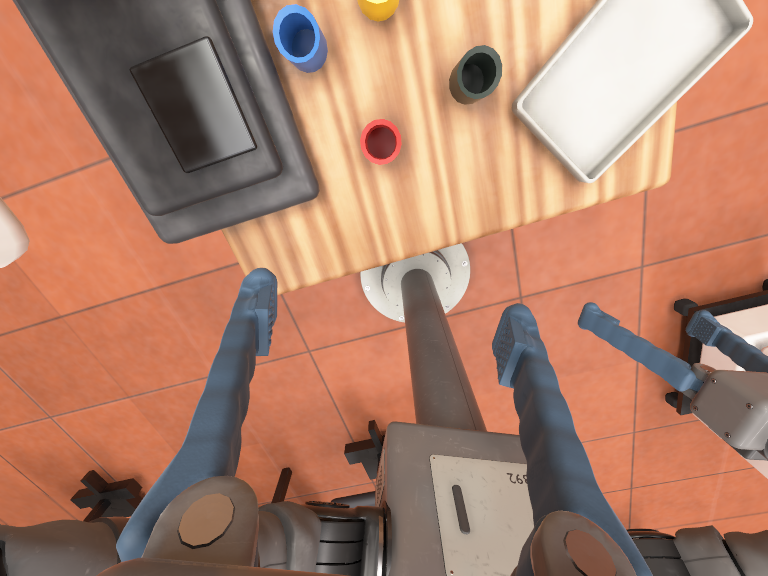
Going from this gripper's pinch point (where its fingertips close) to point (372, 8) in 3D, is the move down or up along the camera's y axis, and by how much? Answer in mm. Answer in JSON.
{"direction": "up", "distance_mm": 444}

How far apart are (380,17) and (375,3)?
5.5 cm

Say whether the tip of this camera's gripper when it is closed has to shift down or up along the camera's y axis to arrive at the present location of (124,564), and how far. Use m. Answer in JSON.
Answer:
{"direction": "down", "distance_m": 0.028}

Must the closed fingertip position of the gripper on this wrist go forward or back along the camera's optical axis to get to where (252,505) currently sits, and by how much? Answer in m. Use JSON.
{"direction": "back", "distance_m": 0.115}

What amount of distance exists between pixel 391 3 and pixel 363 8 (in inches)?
1.99

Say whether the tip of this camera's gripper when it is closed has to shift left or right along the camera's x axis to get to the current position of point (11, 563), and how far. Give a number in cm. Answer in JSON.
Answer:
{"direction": "left", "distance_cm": 22.2}

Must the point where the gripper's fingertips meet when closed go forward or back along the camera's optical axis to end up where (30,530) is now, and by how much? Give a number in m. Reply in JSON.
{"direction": "forward", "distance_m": 0.019}

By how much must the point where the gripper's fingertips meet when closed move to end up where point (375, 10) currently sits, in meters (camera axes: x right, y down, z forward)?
(-0.016, -0.444, 0.300)

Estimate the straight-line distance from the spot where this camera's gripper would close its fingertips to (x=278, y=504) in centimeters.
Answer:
34.6

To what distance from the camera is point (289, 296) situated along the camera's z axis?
1.606m

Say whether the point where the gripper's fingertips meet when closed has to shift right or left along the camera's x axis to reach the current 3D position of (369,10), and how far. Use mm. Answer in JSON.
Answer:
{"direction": "left", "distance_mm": 26}

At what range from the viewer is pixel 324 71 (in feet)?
1.804

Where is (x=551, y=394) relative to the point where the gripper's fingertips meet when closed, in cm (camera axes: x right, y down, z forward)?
(5.8, 2.6, -6.5)

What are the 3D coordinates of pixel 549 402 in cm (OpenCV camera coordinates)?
(5.8, 4.0, 10.7)

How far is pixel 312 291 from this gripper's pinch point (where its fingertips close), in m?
1.466

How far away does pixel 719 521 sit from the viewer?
2402 mm

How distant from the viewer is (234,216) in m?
0.610

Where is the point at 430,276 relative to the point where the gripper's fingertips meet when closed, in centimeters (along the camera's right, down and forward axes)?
(20.5, -6.4, 119.1)

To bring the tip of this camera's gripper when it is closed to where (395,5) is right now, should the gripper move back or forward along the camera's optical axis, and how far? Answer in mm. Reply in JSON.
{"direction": "forward", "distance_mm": 315}

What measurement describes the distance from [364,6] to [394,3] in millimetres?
47
